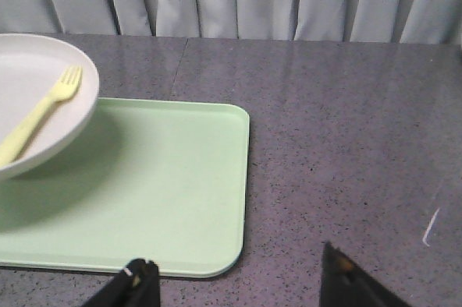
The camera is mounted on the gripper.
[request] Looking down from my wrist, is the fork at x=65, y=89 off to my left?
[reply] yes
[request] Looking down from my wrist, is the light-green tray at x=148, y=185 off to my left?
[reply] yes
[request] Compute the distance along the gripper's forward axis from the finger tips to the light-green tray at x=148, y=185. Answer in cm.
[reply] Something like 27.9 cm.
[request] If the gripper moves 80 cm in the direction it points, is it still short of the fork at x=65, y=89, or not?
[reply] no
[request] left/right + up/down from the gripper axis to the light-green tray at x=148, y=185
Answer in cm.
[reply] It's 9.1 cm left and 7.9 cm down in the gripper's frame.
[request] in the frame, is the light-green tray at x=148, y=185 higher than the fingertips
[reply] Yes.
